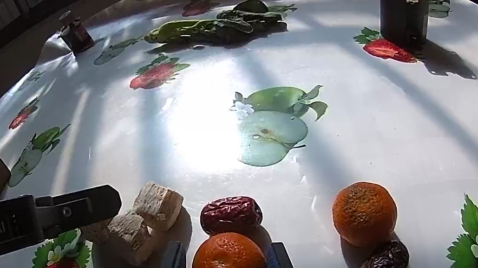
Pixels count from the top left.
Q: Taking the red date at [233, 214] as the reference point, is the beige chunk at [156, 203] to the right or to the left in the picture?
A: left
Q: Robot gripper fingers open to 1 cm: is the beige chunk narrow enough to fit between them? Reply YES or NO.
A: NO
